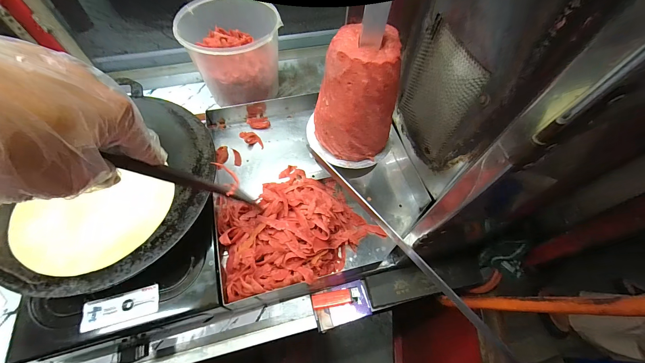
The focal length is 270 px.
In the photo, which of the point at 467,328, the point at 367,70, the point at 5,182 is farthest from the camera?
the point at 467,328

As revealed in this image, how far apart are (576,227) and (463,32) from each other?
12.16 inches

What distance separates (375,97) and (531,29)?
150mm

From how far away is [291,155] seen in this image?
0.579 metres

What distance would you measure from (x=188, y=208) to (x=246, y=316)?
211 millimetres

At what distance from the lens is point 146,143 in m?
0.202

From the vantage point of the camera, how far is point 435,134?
43.4 cm

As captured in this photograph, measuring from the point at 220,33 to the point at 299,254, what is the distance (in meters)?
0.565

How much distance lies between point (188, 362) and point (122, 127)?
0.428m

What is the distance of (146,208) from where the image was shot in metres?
0.420

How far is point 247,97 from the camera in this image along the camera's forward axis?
0.653 metres

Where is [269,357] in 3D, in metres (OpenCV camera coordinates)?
(-0.218, 0.728, 1.127)

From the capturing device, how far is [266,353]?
3.686ft

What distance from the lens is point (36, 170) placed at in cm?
12.6

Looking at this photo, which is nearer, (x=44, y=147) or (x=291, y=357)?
(x=44, y=147)

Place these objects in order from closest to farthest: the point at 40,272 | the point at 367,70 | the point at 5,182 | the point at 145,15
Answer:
the point at 5,182, the point at 367,70, the point at 40,272, the point at 145,15

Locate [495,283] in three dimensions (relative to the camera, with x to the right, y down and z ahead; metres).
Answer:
(0.308, 0.181, 0.483)

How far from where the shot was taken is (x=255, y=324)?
1.515ft

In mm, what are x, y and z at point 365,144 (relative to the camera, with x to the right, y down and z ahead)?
(60, -51, 374)

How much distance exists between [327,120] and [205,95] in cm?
49.9

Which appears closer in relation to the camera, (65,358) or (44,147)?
(44,147)

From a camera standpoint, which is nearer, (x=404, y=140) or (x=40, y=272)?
(x=40, y=272)

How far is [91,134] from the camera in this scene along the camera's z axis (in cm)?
14.2
